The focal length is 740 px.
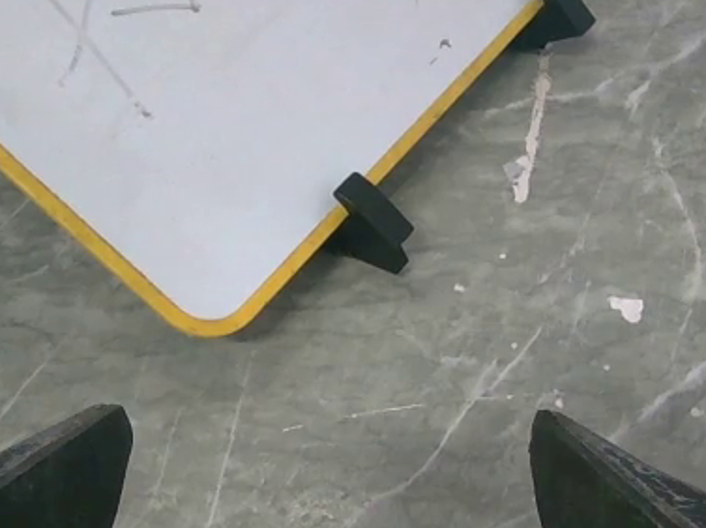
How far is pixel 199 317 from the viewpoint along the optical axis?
0.255 m

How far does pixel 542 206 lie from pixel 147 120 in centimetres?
15.9

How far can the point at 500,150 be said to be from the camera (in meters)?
0.329

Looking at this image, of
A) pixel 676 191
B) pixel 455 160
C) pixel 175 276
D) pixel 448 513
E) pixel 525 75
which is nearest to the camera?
pixel 448 513

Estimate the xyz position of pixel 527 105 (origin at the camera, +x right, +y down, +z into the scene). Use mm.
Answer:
(80, -72, 344)

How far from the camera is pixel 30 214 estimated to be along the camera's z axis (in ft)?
1.138

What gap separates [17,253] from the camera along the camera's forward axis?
13.09 inches

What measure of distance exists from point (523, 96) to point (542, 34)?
1.22 inches

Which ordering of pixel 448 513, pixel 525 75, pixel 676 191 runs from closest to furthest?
pixel 448 513 → pixel 676 191 → pixel 525 75

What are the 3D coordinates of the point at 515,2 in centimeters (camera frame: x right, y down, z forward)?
(7.3, -11.7, 34.2)

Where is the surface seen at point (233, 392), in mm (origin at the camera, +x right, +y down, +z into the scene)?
(-45, 48, 273)

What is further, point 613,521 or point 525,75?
point 525,75

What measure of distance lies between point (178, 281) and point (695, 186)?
0.688ft

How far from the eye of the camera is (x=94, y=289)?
313 millimetres

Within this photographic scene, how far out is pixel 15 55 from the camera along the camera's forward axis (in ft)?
0.848

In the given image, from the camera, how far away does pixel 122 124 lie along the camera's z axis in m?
0.265

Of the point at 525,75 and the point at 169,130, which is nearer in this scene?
the point at 169,130

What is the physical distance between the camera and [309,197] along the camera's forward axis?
280 mm

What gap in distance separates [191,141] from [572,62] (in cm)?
19.1

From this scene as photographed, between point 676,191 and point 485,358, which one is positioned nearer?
point 485,358

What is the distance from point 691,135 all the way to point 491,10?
0.337 ft

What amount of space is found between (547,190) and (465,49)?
0.231ft

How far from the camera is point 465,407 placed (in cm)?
25.6
